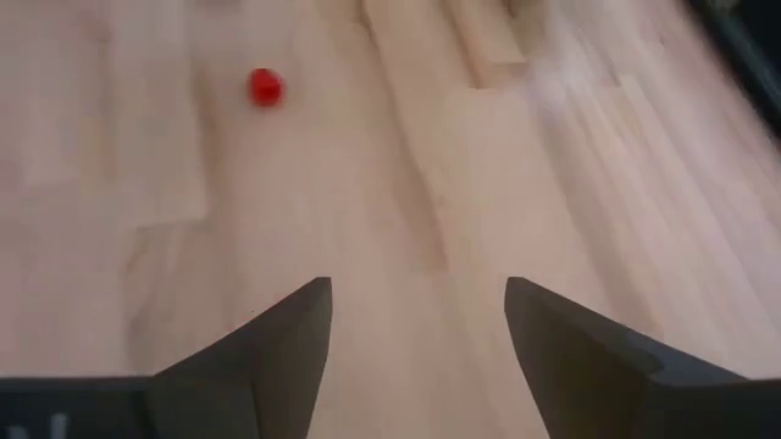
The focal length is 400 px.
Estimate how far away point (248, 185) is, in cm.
24.5
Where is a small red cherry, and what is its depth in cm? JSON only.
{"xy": [266, 84], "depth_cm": 25.5}
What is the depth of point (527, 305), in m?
0.092
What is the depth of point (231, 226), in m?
0.234
